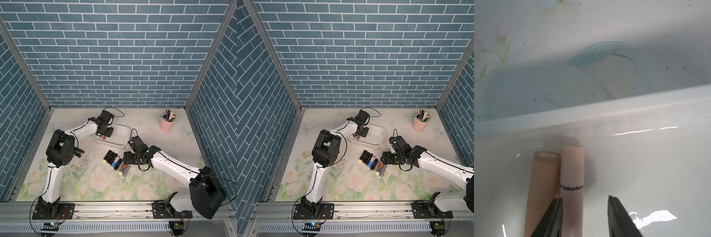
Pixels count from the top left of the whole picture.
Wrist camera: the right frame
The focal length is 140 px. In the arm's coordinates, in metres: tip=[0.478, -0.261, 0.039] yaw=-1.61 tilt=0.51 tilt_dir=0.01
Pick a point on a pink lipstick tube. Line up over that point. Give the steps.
Pink lipstick tube: at (572, 172)
Where the gripper would land: (585, 192)
Error right in the image ≈ -0.010 m
Error up in the image ≈ 0.015 m
Image right, in the arm's axes = (cos(yaw), sin(yaw)) = (cos(-1.61), sin(-1.61)) = (-0.039, -0.999)
Image up, in the arm's axes = (-sin(yaw), cos(yaw)) = (0.999, -0.039)
Move = error right * image right + error up * image up = -0.010 * (-0.039, -0.999) + 0.015 * (0.999, -0.039) = (0.015, 0.009) m
Goal = tip + move = (0.478, -0.261) + (0.015, 0.009) = (0.493, -0.252) m
Length of the move = sqrt(0.015^2 + 0.009^2) = 0.017 m
Already lined up (within 0.02 m)? 0.017 < 0.02, so yes
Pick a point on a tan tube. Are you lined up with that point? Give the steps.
Tan tube: at (543, 181)
Where the gripper would land: (585, 192)
Error right in the image ≈ -0.030 m
Error up in the image ≈ 0.008 m
Image right, in the arm's axes = (cos(yaw), sin(yaw)) = (cos(-1.61), sin(-1.61)) = (-0.039, -0.999)
Image up, in the arm's axes = (-sin(yaw), cos(yaw)) = (0.999, -0.039)
Move = error right * image right + error up * image up = -0.030 * (-0.039, -0.999) + 0.008 * (0.999, -0.039) = (0.009, 0.030) m
Goal = tip + move = (0.478, -0.261) + (0.009, 0.030) = (0.487, -0.231) m
Length of the move = sqrt(0.009^2 + 0.030^2) = 0.031 m
Lined up (within 0.02 m)? 0.031 >= 0.02, so no
